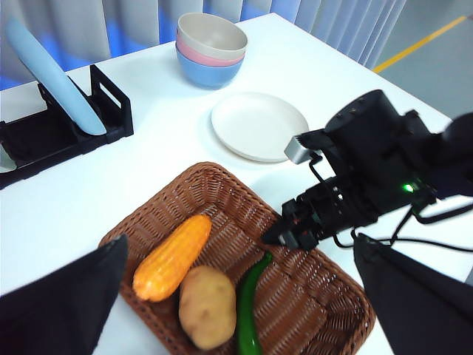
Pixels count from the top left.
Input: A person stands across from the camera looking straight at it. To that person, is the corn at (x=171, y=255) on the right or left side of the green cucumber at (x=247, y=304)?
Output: right
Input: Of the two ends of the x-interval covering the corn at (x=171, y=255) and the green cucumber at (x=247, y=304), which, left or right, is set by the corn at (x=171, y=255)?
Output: left
